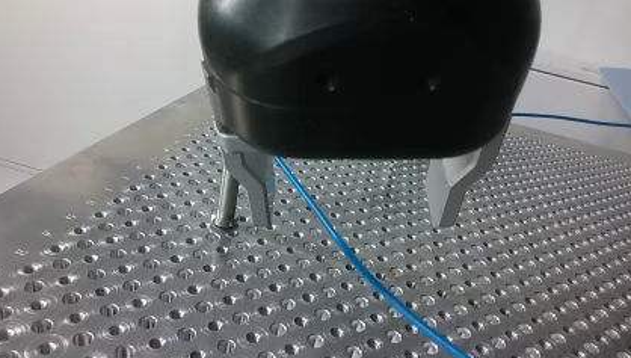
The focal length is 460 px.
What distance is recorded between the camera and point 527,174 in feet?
1.702

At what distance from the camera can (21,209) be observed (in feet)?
0.916

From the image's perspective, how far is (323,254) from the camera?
0.986ft

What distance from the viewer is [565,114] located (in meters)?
1.105

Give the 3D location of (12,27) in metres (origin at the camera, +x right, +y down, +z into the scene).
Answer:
(-0.860, -0.429, 1.322)

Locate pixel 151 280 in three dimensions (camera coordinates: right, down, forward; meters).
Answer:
(-0.088, 0.055, 0.247)

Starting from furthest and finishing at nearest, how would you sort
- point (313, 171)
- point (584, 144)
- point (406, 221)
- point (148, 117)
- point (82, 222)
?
point (584, 144)
point (148, 117)
point (313, 171)
point (406, 221)
point (82, 222)

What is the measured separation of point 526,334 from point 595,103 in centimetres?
100.5

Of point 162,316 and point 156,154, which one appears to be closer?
point 162,316

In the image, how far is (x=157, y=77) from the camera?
4.223 feet

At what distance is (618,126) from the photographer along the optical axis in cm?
108.1

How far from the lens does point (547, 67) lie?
3.663 ft

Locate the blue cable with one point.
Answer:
(346, 251)

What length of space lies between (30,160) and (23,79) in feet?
0.877

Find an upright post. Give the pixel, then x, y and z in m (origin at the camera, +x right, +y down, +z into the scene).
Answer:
(227,197), at (-0.057, 0.012, 0.297)

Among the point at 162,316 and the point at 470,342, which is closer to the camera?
the point at 162,316

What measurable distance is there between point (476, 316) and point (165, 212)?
8.24 inches

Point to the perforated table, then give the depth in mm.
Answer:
[130,299], 232 mm

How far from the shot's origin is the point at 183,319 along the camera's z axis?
227mm

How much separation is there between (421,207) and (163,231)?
0.214 metres
